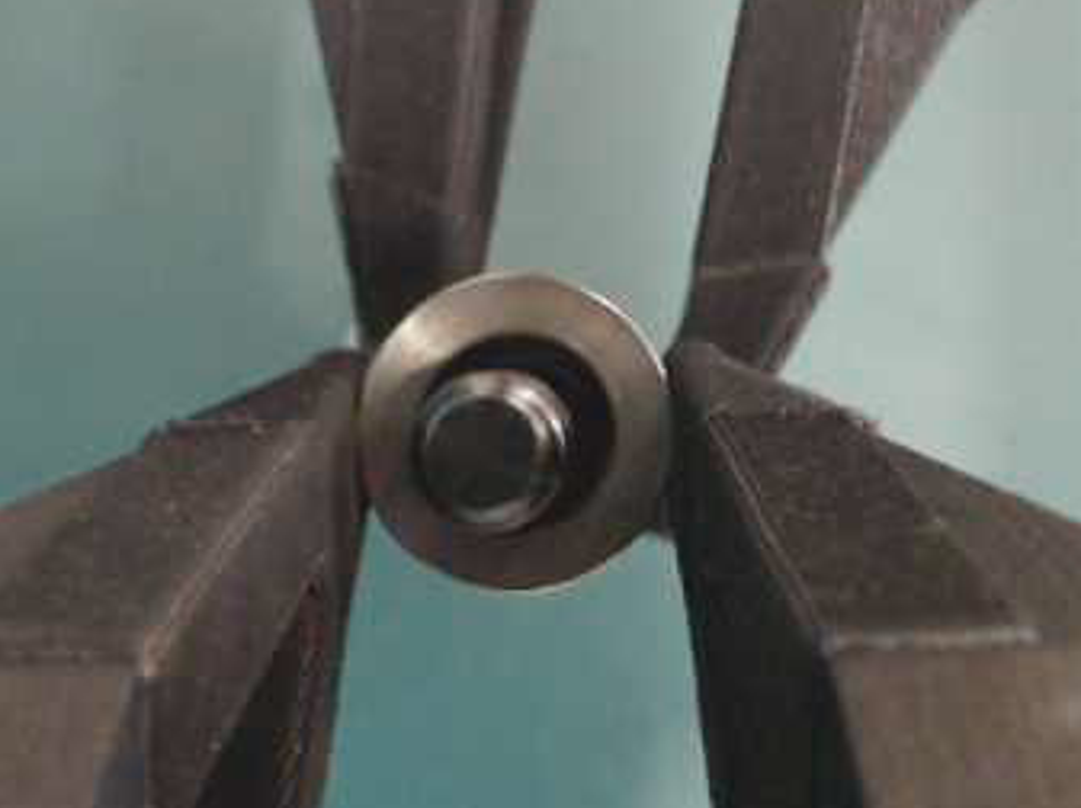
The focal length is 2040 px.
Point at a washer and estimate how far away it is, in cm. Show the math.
Pixel: (514, 553)
Edges: (513, 274), (513, 588)
Size in pixels = 588 − 274 = 314 px
True size ≈ 2.3 cm
Depth = focal length × true size ÷ size in pixels = 2040 × 2.3 ÷ 314 = 14.9 cm
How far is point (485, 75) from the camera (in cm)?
14.4
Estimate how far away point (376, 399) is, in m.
0.15
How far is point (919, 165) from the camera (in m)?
0.28
